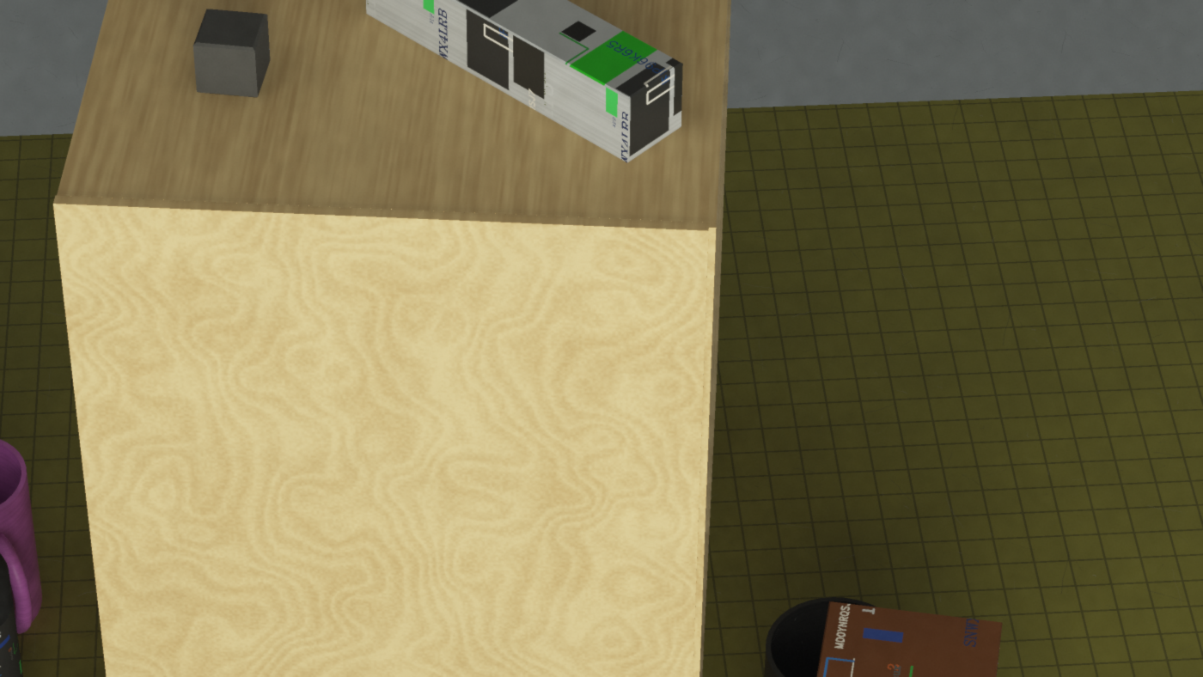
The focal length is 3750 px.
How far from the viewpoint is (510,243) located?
5.934 ft

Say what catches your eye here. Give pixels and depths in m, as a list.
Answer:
- mug (19, 537): 2.264 m

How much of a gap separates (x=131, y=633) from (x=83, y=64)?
1.853 m

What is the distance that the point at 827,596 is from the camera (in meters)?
2.337

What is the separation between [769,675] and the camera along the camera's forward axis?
2.174 metres

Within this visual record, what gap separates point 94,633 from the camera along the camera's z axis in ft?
7.568

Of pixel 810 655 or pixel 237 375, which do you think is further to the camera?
pixel 810 655

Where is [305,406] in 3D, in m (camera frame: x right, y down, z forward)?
(-0.149, 0.034, 1.886)

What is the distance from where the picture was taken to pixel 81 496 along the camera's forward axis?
240.0 centimetres

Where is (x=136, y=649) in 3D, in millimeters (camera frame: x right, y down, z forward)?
(-249, 166, 2008)

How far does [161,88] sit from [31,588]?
1.710 feet

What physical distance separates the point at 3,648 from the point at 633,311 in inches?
20.66

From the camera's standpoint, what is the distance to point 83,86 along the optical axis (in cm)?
375.4

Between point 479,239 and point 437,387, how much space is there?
100 millimetres

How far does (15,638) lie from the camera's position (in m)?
2.177

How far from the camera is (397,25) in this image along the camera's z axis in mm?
1913

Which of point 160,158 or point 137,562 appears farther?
point 137,562

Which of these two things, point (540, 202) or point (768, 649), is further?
point (768, 649)
